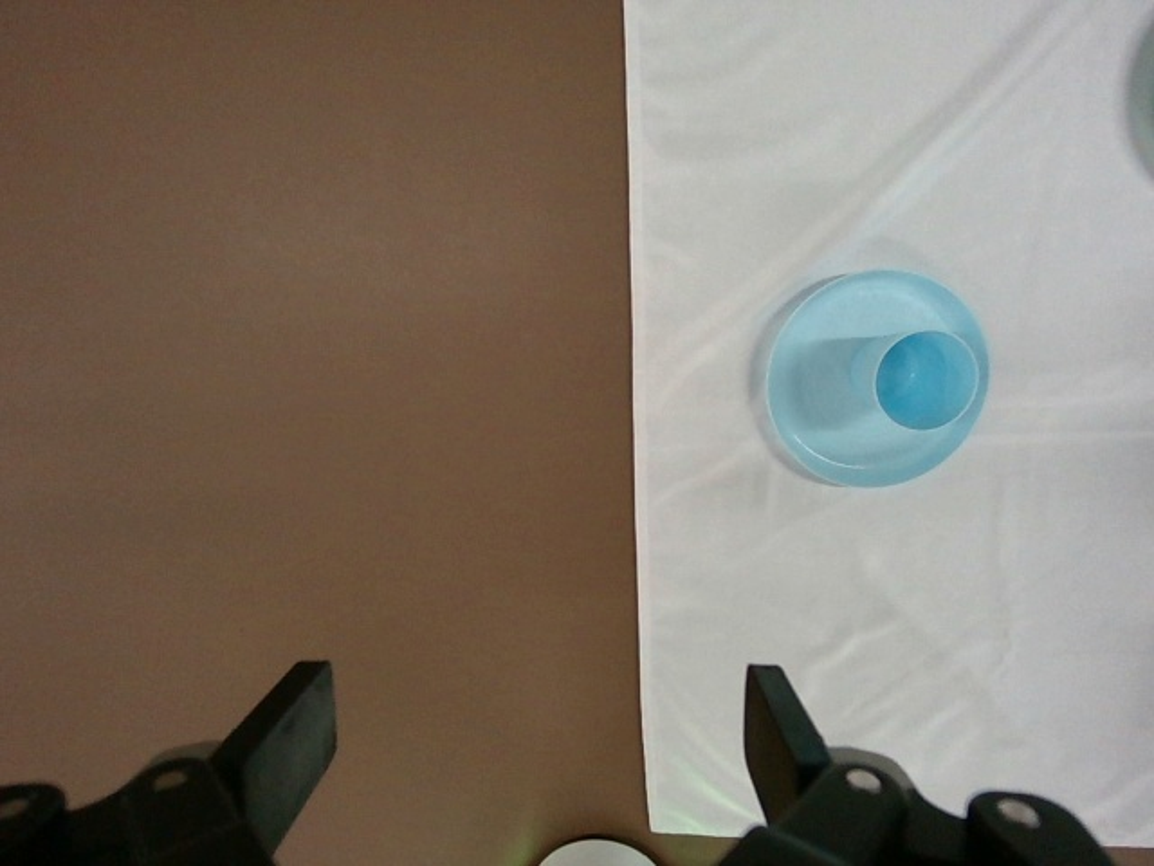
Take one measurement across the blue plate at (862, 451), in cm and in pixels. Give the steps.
Real size ~ 18.4 cm
Edge pixels: (877, 271), (877, 486)
Size in pixels = 486 - 271 = 215 px
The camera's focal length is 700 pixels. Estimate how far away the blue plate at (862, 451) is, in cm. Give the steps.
Distance = focal length * real size / size in pixels = 700 * 18.4 / 215 = 59.9 cm
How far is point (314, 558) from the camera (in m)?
0.662
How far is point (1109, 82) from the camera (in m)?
0.543
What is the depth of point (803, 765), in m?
0.114
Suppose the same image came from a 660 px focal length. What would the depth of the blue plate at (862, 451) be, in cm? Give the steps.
Distance = focal length * real size / size in pixels = 660 * 18.4 / 215 = 56.5 cm
